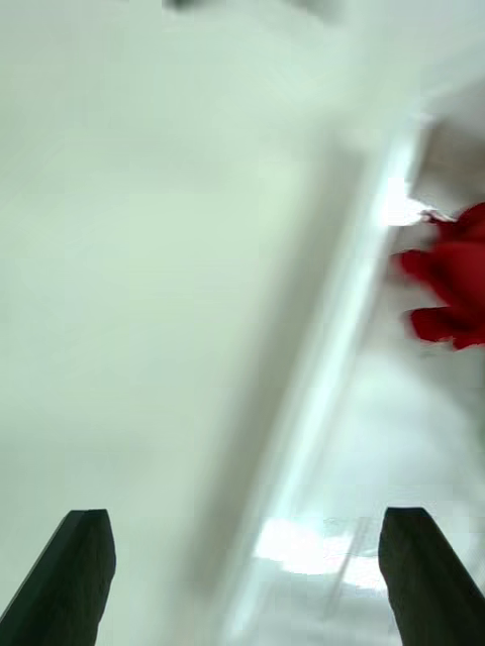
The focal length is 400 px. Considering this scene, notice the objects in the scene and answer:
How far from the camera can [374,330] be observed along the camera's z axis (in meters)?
0.22

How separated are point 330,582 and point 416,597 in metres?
0.18

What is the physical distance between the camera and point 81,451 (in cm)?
22.7

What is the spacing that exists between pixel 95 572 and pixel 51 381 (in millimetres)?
147

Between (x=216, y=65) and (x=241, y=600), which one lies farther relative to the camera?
(x=241, y=600)

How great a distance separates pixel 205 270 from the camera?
0.22m

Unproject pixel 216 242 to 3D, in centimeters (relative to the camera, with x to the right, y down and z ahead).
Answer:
(-1.1, -4.5, 21.9)

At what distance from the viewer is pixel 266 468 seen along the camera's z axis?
23.7 centimetres

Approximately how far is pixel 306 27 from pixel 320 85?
1.18 inches

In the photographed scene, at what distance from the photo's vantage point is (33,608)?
7.1 centimetres

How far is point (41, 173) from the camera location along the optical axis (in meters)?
0.21

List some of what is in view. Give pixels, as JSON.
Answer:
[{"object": "red flower", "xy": [456, 285]}]

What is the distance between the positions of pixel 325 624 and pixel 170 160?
0.29 metres

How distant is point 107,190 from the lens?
21.1 cm

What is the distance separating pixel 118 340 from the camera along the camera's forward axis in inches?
8.70

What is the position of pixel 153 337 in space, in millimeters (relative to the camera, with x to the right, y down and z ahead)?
(-47, 7, 222)
